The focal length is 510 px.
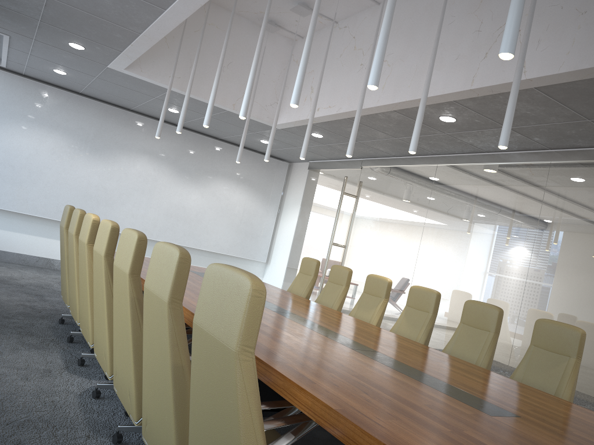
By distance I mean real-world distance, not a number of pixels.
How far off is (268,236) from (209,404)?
1045 cm

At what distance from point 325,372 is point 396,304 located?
5947mm

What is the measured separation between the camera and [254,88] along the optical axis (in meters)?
8.30

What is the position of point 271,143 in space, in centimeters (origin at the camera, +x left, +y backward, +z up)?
(37, -739, 114)

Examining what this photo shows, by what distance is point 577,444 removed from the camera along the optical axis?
2.51m

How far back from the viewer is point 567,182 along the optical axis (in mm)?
6473

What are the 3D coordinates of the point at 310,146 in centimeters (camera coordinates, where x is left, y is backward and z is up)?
(-26, -1011, 150)

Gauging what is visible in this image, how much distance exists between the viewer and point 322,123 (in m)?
8.10

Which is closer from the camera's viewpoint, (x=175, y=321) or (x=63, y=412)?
(x=175, y=321)

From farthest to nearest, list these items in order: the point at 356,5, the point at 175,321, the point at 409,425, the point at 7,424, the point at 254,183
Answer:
1. the point at 254,183
2. the point at 356,5
3. the point at 7,424
4. the point at 175,321
5. the point at 409,425

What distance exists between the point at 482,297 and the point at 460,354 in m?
2.37

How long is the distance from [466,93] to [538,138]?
62.1 inches

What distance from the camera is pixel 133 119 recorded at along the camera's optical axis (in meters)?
10.6

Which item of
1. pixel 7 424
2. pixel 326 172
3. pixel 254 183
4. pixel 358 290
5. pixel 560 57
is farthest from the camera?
pixel 254 183

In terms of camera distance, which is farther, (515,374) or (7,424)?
(515,374)

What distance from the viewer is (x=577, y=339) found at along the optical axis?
4211 millimetres

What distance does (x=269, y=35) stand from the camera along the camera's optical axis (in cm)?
870

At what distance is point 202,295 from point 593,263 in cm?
550

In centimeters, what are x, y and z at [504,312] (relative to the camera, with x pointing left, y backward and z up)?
(-276, -682, -120)

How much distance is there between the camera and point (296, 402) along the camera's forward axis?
242 centimetres

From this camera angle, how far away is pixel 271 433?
2.95 metres

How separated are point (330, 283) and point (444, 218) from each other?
87.7 inches

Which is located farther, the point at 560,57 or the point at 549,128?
the point at 549,128
